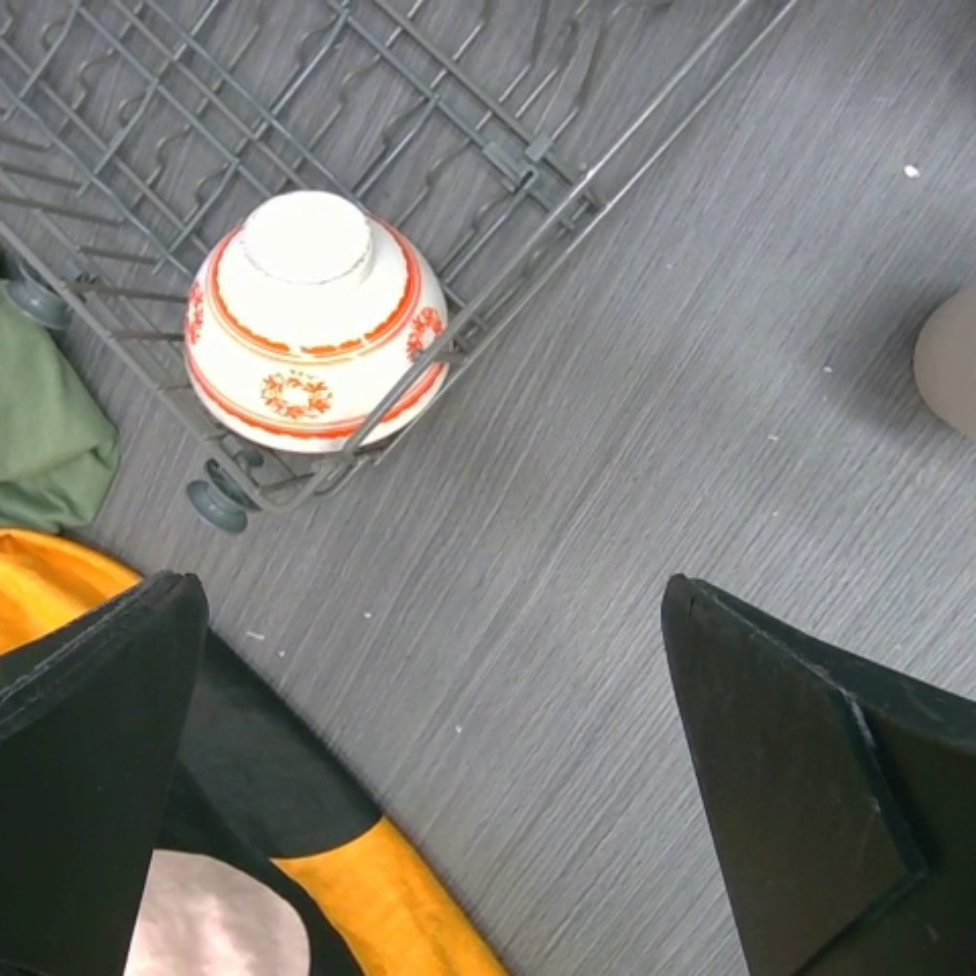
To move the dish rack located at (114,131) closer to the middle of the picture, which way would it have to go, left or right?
Right

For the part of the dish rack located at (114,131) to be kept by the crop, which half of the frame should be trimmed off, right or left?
Right

